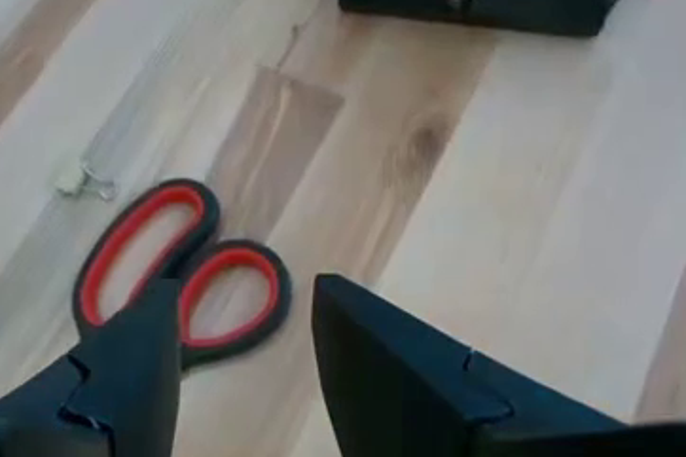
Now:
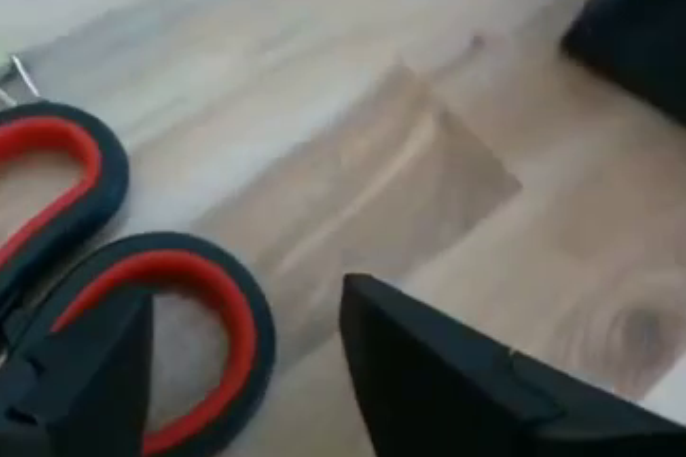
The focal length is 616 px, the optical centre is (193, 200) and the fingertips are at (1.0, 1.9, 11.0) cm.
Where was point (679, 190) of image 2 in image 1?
[423, 57]
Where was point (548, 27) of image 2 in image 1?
out of view
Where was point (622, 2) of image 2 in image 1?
out of view
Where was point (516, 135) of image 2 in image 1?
[332, 72]
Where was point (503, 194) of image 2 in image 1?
[335, 107]
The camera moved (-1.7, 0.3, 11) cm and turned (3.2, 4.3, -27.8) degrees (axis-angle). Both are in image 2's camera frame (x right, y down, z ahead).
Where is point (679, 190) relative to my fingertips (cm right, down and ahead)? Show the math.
Match in image 1: (423, 57)
Lens distortion: small
Without the rotation = (423, 57) rotated by (-3.2, -4.3, 27.8) degrees = (402, 203)
Shift in x = 402 - 679 = -277 px
Pixels from centre = 402 - 193 = 209 px
Depth = (focal length * move right - pixels from centre * move ahead) / shift = (616 * (-1.7) - 209 * 11) / (-277) = (-1047.2 - 2299) / (-277) = -3346.2 / (-277) = 12.1 cm
Right of the camera ≈ 9.7 cm
Down from the camera ≈ -0.2 cm
From the fingertips = (right, down, depth) - fingertips = (9.7, -0.2, 12.1) - (1.0, 1.9, 11.0) = (8.7, -2.1, 1.1) cm
Between the fingers? no
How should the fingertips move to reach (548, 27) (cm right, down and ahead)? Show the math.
Match in image 1: out of view, so can't triangulate
Estimated depth ≈ 13.7 cm
Right of the camera = (x - centre x) * depth / focal length = (548 - 193) * 13.7 / 616 = 7.9 cm
Down from the camera = (y - centre y) * depth / focal length = (27 - 200) * 13.7 / 616 = -3.8 cm
From the fingertips = (right, down, depth) - fingertips = (7.9, -3.8, 13.7) - (1.0, 1.9, 11.0) = (6.9, -5.7, 2.7) cm
Between the fingers? no
